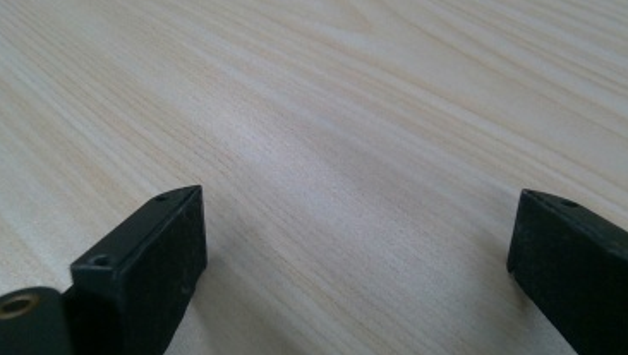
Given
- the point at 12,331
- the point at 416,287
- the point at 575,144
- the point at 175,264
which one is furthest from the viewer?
the point at 575,144

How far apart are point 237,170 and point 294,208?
0.072 ft

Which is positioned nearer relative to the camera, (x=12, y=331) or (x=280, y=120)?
(x=12, y=331)

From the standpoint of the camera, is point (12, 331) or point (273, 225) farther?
point (273, 225)

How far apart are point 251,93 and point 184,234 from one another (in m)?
0.071

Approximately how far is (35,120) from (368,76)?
0.377 ft

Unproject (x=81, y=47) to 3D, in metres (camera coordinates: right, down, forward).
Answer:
(-0.089, -0.050, 0.143)

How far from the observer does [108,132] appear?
0.404ft

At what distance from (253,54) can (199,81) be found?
0.074ft

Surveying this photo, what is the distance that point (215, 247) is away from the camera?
105mm

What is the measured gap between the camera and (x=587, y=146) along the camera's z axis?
11.9 centimetres

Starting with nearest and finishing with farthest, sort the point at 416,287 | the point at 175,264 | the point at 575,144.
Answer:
1. the point at 175,264
2. the point at 416,287
3. the point at 575,144

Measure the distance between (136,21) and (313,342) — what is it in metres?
0.137

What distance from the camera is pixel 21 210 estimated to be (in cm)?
11.0

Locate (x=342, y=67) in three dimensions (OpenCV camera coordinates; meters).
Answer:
(0.010, -0.040, 0.136)

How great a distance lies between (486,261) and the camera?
0.101 metres

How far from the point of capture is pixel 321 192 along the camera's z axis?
0.112 metres

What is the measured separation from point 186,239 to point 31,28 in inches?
5.27

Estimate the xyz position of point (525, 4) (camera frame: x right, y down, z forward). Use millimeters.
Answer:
(88, -72, 153)

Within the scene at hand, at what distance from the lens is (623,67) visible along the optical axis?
0.135 meters

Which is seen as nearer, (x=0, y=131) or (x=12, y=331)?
(x=12, y=331)

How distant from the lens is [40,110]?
0.128m

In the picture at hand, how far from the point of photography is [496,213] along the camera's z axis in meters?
0.108
